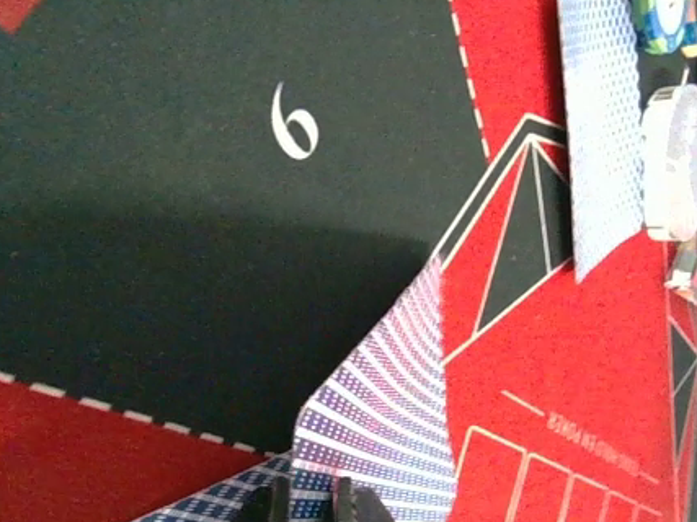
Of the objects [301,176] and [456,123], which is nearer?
[301,176]

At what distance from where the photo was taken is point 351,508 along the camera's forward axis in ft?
0.277

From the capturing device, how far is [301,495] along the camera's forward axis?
8.9cm

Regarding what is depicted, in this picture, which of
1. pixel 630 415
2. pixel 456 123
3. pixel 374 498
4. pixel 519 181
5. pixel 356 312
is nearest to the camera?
pixel 374 498

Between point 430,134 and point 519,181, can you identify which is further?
point 519,181

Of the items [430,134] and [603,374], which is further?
[603,374]

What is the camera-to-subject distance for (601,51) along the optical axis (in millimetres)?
203

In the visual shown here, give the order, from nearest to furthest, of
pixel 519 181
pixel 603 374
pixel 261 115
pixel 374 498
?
pixel 374 498, pixel 261 115, pixel 519 181, pixel 603 374

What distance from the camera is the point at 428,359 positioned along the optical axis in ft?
0.457

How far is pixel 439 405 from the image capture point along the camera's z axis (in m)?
0.145

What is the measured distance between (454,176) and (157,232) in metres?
0.081

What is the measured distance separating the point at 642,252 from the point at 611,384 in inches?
2.10

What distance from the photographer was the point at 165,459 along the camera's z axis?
0.326 feet

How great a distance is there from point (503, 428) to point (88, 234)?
131 millimetres

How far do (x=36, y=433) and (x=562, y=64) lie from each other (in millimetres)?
171

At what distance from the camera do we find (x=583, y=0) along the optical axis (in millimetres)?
192

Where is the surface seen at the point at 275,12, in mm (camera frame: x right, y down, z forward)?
(-13, -43, 112)

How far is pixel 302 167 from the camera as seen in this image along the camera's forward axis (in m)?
0.119

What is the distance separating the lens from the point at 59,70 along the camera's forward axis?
8.5 cm

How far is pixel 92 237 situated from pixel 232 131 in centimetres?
3.1

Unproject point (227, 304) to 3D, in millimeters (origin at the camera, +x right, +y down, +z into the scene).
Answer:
(-20, 7, 107)

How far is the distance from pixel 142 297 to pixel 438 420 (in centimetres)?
7.7

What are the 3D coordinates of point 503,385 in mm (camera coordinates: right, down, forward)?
(43, 35, 178)
